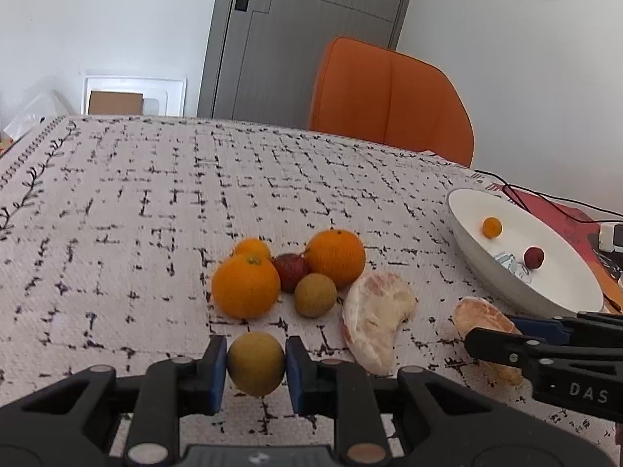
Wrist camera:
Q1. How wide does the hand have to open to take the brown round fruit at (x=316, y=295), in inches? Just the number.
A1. 1.1

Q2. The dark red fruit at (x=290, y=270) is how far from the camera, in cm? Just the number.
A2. 23.2

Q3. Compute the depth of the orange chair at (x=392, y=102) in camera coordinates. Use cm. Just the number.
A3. 80.9

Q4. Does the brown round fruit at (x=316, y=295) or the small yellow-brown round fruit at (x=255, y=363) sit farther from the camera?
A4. brown round fruit

